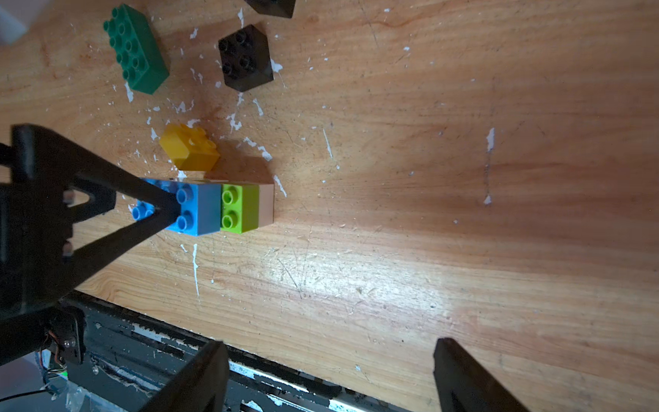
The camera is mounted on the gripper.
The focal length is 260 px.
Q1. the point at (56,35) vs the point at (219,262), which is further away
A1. The point at (56,35).

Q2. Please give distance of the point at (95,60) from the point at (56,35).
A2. Roughly 0.084 m.

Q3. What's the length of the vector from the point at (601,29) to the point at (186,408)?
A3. Roughly 0.232 m.

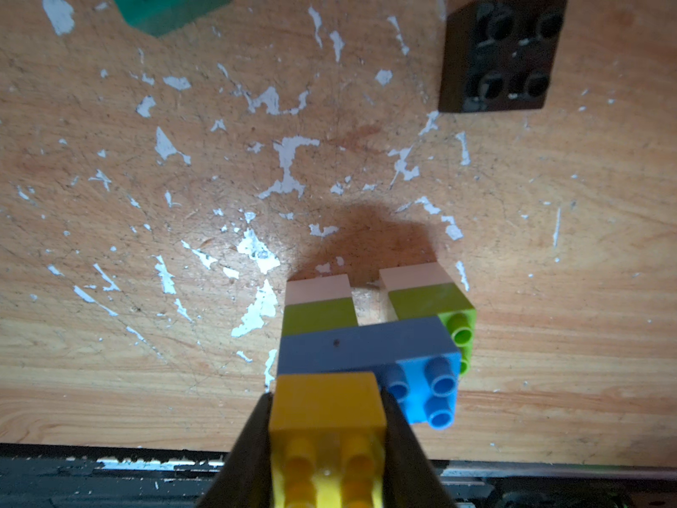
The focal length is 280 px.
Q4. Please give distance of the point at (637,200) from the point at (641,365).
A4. Roughly 0.121 m.

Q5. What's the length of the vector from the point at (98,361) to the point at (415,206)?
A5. Roughly 0.189 m.

